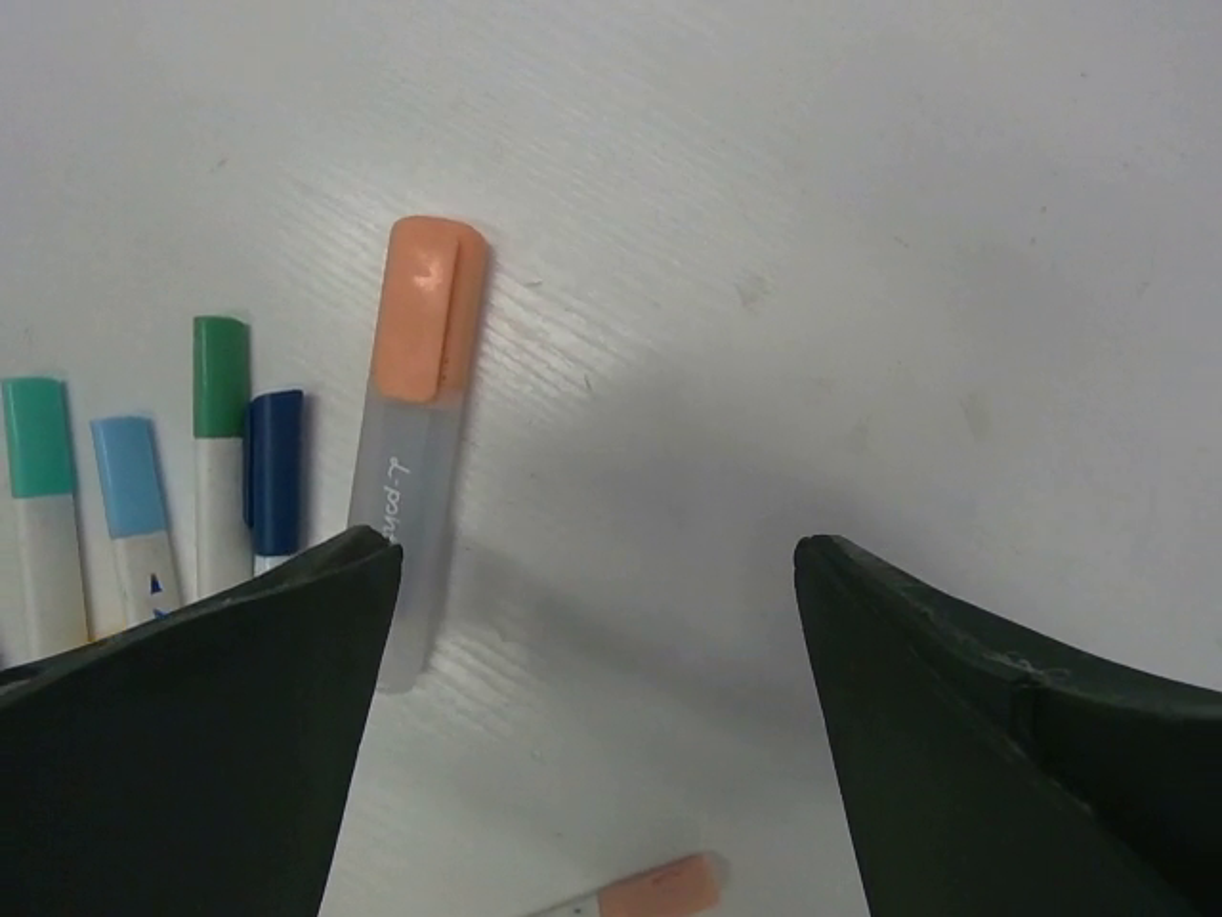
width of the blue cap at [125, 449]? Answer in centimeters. Close to 1.4 centimeters.
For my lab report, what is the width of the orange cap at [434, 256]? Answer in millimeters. 23 millimeters, roughly.
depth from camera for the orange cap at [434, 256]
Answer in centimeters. Estimated at 17.8 centimeters.
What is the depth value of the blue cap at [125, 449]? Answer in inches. That's 7.4 inches.
